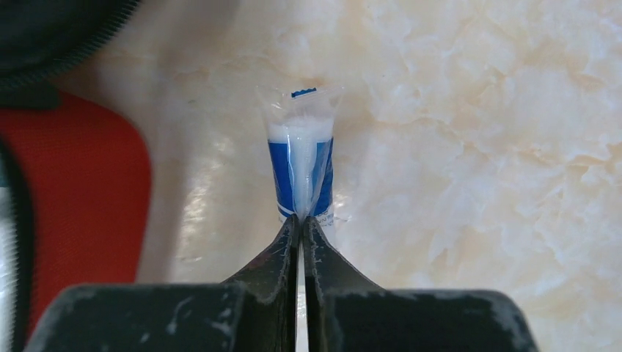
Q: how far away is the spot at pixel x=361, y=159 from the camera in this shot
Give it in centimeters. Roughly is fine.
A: Approx. 18 cm
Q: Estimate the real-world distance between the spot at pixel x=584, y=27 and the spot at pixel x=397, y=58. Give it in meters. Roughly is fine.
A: Approx. 0.11 m
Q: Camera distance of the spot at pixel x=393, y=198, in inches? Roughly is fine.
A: Approx. 7 in
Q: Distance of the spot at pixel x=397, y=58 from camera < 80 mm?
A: Nope
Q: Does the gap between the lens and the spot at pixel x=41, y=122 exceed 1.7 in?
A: Yep
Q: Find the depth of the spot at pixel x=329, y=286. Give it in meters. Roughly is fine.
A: Approx. 0.07 m
